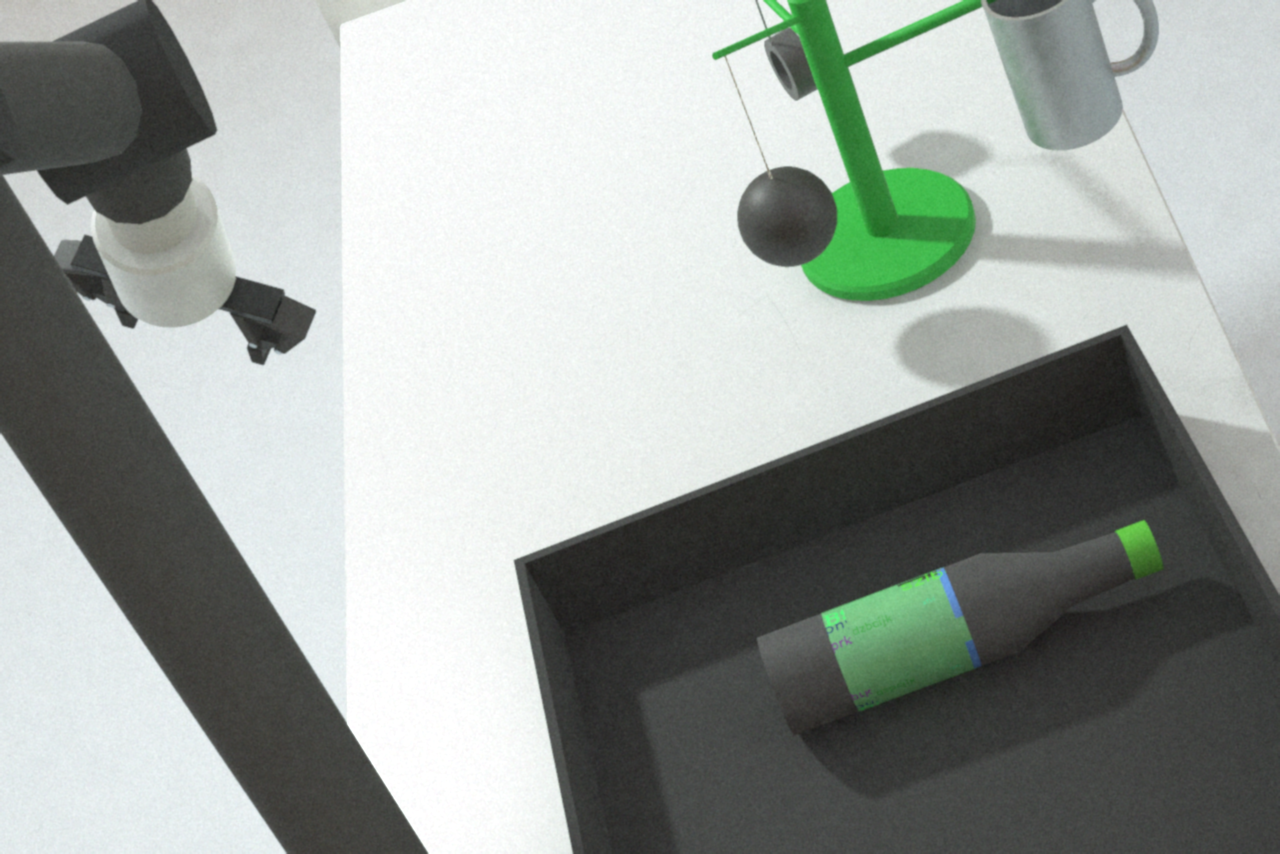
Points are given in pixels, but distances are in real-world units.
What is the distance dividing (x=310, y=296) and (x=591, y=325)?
1641 millimetres

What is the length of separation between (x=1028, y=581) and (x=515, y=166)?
0.689 meters

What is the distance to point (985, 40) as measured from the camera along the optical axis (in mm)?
1684

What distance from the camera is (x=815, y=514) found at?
1.372 m

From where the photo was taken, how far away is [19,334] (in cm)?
85.6

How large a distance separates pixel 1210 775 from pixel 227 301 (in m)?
0.590

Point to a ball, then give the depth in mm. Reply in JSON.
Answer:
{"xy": [787, 216], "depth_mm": 1424}

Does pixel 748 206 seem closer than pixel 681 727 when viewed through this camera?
No

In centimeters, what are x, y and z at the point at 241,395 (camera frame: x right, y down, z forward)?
(-55.8, -4.4, 307.6)

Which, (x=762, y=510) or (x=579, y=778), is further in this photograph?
(x=762, y=510)

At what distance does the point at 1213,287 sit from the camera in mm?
2602

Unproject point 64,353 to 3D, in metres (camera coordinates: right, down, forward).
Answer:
(-0.227, -0.029, 0.868)

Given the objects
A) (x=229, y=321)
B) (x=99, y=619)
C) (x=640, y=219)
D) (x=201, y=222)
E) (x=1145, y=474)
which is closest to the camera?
(x=201, y=222)

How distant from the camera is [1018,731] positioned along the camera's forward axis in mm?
1236

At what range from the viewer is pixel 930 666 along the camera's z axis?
1.244 m

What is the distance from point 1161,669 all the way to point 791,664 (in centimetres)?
20.7

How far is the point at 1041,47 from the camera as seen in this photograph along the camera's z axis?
1384 millimetres

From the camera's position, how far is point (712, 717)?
1.315m
